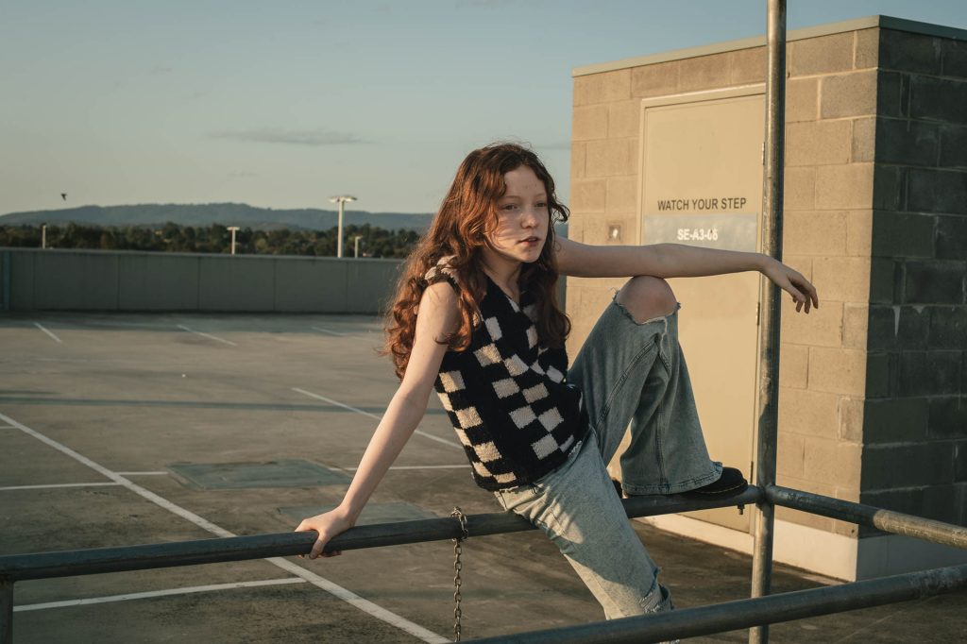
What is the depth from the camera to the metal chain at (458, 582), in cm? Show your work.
Opposite edges: (456, 506), (460, 640)
True span across the view ≈ 29.8 cm
Span in the image = √((460 − 456)² + (640 − 506)²) = 134 px
Focal length ≈ 1160 px
Depth = focal length × true span / span in the image = 1160 × 29.8 / 134 = 258.0 cm
